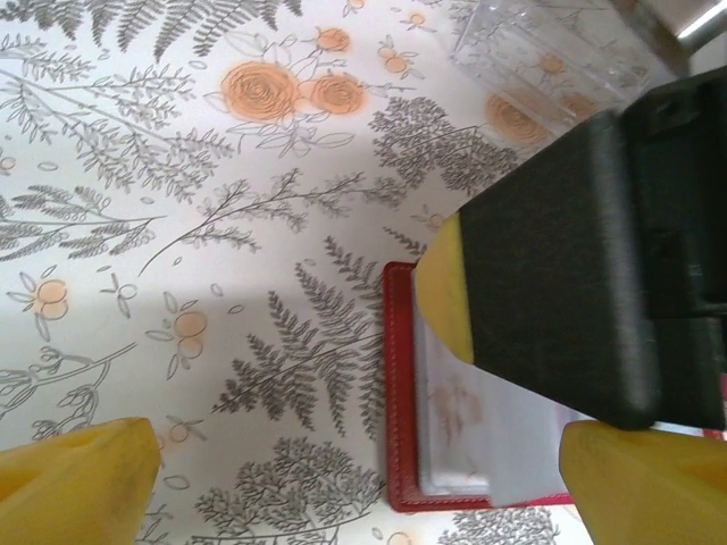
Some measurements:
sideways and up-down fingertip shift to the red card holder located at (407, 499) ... right by 1.3 centimetres / down by 8.1 centimetres
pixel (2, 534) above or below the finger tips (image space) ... below
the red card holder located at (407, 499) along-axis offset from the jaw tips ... 4.6 centimetres
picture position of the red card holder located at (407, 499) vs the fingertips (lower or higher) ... lower
